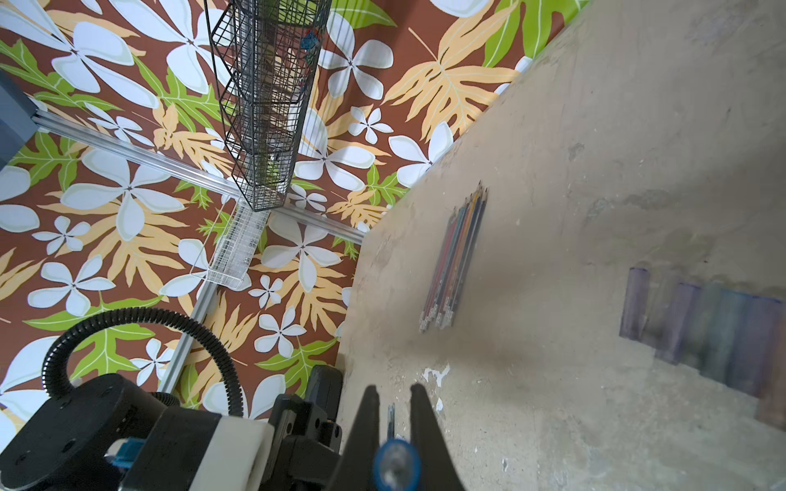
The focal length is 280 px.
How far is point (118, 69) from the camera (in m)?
0.565
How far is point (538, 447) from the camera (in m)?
0.225
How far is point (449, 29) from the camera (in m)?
0.407
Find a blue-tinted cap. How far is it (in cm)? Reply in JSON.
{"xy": [396, 466], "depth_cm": 6.2}
